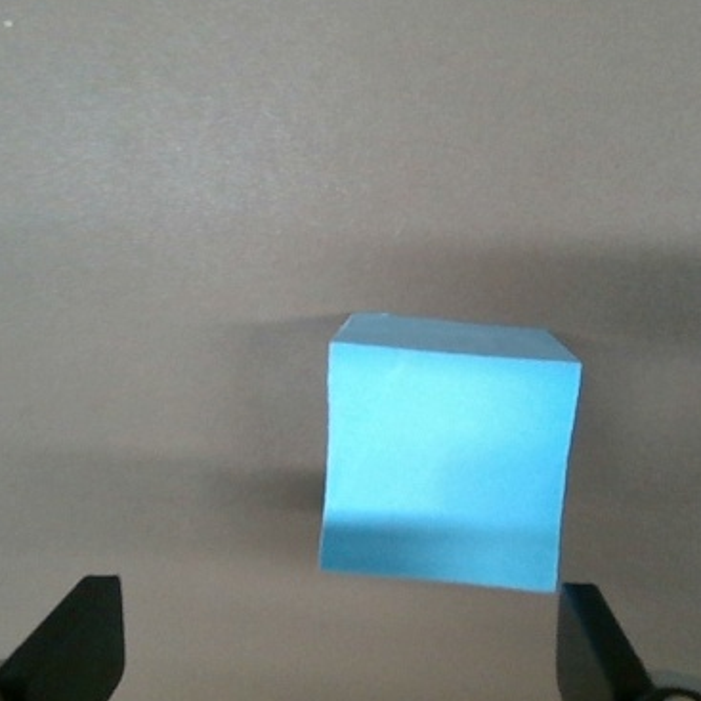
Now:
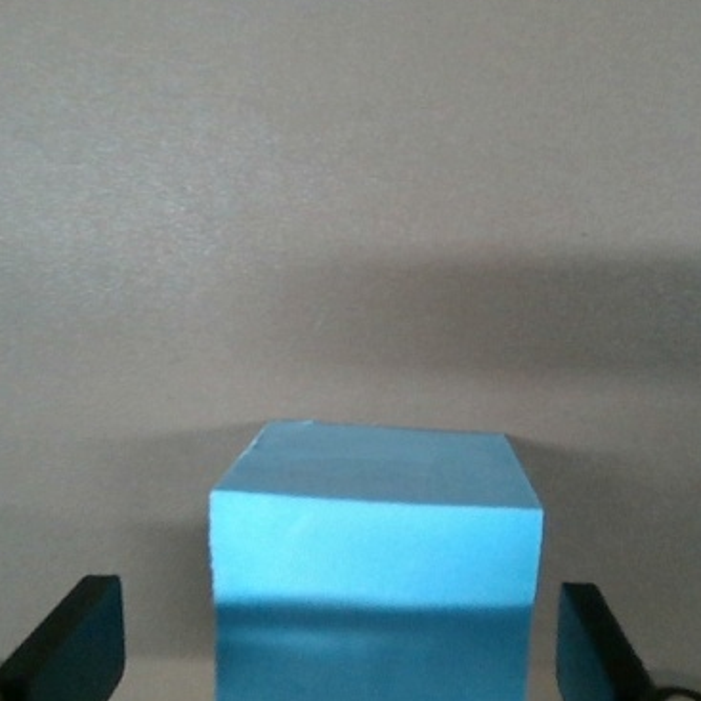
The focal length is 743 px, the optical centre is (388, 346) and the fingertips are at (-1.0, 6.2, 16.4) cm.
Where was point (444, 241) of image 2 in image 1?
[501, 167]
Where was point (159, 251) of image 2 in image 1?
[268, 170]
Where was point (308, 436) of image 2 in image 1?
[390, 321]
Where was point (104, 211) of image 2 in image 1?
[224, 136]
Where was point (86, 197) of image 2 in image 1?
[210, 124]
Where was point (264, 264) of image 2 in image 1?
[354, 183]
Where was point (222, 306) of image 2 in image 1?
[319, 217]
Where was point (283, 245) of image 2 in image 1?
[370, 167]
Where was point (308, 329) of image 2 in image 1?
[388, 238]
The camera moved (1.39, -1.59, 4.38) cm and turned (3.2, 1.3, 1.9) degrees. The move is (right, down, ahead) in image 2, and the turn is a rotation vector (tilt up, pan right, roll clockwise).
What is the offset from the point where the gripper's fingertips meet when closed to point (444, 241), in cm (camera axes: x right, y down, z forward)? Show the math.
In image 1: (501, 167)
Lens distortion: small
Corrected for the turn = (501, 167) rotated by (-3.2, -1.3, -1.9) degrees = (477, 208)
Disparity in x = 477 - 444 = 33 px
Pixels from centre = 477 - 388 = 89 px
Depth = (focal length * move right - pixels from centre * move ahead) / disparity = (743 * 1.39 - 89 * 4.38) / 33 = (1032.77 - 389.82) / 33 = 642.95 / 33 = 19.5 cm
Right of the camera = (x - centre x) * depth / focal length = (444 - 388) * 19.5 / 743 = 1.5 cm
Down from the camera = (y - centre y) * depth / focal length = (241 - 346) * 19.5 / 743 = -2.8 cm
Offset = (right, down, depth) - fingertips = (1.5, -2.8, 19.5) - (-1.0, 6.2, 16.4) = (2.5, -9.0, 3.1) cm
Is that point where the fingertips would close? no
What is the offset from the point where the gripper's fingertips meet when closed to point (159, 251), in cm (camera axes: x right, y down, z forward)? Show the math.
In image 1: (268, 170)
Lens distortion: small
Corrected for the turn = (268, 170) rotated by (-3.2, -1.3, -1.9) degrees = (247, 217)
Disparity in x = 247 - 159 = 88 px
Pixels from centre = 247 - 388 = -141 px
Depth = (focal length * move right - pixels from centre * move ahead) / disparity = (743 * 1.39 - (-141) * 4.38) / 88 = (1032.77 - (-617.58)) / 88 = 1650.35 / 88 = 18.8 cm
Right of the camera = (x - centre x) * depth / focal length = (159 - 388) * 18.8 / 743 = -5.8 cm
Down from the camera = (y - centre y) * depth / focal length = (251 - 346) * 18.8 / 743 = -2.4 cm
Offset = (right, down, depth) - fingertips = (-5.8, -2.4, 18.8) - (-1.0, 6.2, 16.4) = (-4.8, -8.6, 2.4) cm
Is that point where the fingertips would close? no
